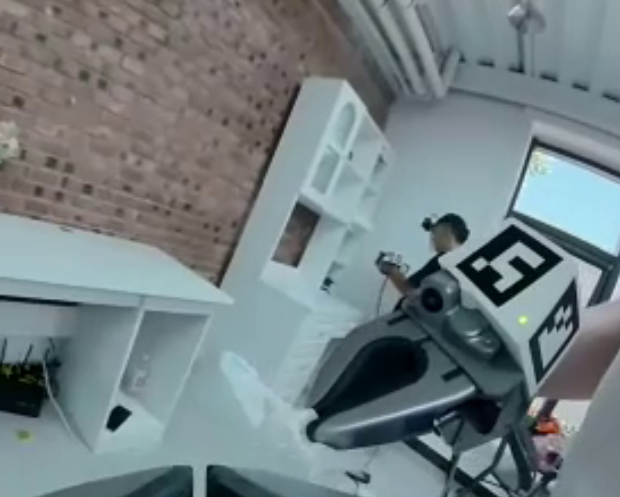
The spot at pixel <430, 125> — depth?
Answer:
around 332.3 centimeters
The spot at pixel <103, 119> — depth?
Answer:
around 132.8 centimeters
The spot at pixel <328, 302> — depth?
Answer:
around 235.6 centimeters
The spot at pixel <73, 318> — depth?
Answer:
around 133.0 centimeters
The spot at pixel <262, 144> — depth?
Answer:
around 222.9 centimeters
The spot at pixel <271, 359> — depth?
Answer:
around 195.1 centimeters
